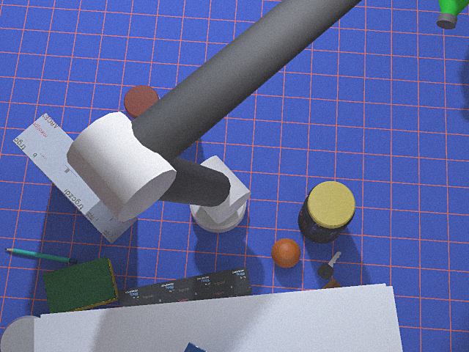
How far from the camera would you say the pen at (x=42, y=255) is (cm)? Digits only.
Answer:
105.8
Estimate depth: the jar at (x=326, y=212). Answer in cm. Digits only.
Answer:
96.2
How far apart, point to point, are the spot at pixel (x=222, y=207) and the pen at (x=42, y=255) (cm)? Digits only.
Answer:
32.5
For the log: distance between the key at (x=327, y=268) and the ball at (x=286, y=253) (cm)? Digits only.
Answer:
8.6
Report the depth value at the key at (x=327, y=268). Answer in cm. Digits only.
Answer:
106.2
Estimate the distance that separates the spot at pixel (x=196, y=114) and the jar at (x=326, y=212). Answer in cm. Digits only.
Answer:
39.8
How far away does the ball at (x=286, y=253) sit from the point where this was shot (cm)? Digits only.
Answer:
102.3
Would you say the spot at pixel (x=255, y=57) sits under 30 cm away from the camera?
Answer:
No.
